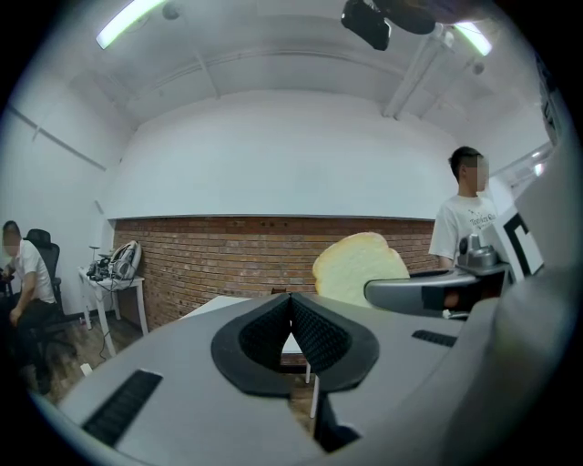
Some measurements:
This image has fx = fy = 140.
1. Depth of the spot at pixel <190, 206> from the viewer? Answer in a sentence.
That's 101.3cm.
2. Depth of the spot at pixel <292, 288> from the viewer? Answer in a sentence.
That's 105.8cm.
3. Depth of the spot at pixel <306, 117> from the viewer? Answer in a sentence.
That's 114.5cm.
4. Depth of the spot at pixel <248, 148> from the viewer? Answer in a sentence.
That's 108.3cm.
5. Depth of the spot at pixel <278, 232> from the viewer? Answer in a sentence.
That's 113.4cm.
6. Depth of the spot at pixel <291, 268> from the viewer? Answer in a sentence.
That's 108.6cm.
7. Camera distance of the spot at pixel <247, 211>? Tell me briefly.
101.1cm or so.
